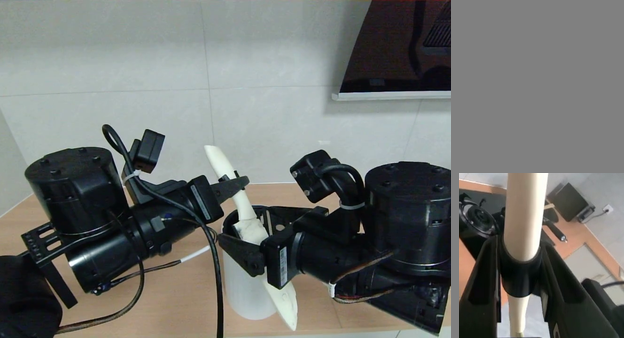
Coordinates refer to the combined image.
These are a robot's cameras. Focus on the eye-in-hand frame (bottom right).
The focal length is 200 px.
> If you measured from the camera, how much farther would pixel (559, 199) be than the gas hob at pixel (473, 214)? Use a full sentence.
Taking the gas hob at pixel (473, 214) as the reference, pixel (559, 199) is farther away by 1.07 meters.
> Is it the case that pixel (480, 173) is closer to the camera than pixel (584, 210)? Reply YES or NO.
YES
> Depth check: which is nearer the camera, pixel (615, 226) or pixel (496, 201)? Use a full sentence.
Measured from the camera, the closer of pixel (615, 226) and pixel (496, 201) is pixel (496, 201).
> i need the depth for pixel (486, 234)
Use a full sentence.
In camera coordinates, pixel (486, 234) has a depth of 0.73 meters.
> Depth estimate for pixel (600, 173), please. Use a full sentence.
In camera coordinates, pixel (600, 173) has a depth of 1.92 meters.
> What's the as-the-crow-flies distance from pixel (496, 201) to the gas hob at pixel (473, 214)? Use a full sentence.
The straight-line distance between pixel (496, 201) and the gas hob at pixel (473, 214) is 0.32 meters.
